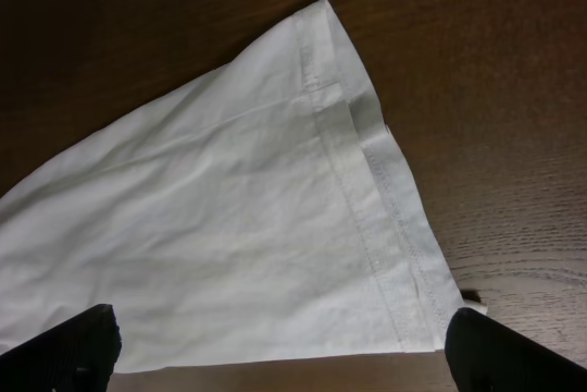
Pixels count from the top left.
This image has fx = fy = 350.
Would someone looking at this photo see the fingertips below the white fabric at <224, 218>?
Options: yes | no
yes

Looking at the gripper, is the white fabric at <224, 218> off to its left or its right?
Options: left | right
left

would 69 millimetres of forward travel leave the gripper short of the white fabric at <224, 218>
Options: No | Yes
Yes

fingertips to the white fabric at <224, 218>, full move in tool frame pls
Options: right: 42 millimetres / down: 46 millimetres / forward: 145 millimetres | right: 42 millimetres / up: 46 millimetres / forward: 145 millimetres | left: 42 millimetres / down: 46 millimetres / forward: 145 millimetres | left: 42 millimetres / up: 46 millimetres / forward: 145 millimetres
left: 42 millimetres / down: 46 millimetres / forward: 145 millimetres

